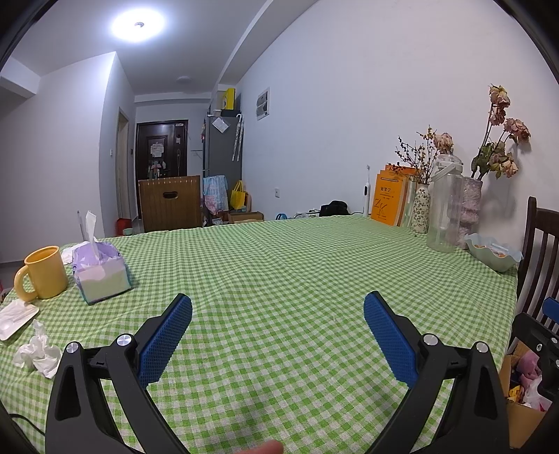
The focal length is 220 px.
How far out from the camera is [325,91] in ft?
4.07

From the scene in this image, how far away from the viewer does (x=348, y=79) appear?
102.2cm

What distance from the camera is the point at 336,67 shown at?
42.27 inches

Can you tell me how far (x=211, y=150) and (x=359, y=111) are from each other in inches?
91.13

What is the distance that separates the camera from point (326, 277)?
37.7 cm

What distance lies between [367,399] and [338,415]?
33 mm

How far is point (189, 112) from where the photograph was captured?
3832 millimetres

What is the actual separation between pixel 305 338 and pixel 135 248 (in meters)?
0.49

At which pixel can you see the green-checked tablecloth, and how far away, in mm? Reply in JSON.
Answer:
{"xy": [279, 265], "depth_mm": 427}

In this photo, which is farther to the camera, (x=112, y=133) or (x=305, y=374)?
(x=112, y=133)

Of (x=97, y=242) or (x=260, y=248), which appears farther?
(x=260, y=248)

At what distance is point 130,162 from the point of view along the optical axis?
10.985 feet

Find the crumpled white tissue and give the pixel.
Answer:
(38, 352)

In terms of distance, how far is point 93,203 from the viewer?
180.8 cm

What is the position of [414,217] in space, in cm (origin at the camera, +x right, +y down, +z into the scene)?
(53.2, -6.5, 70.9)

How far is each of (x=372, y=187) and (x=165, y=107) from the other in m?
4.54

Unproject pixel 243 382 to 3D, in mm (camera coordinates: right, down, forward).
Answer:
(-32, 141, 168)

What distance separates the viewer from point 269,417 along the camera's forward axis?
0.13 metres

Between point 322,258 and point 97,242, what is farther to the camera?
point 322,258
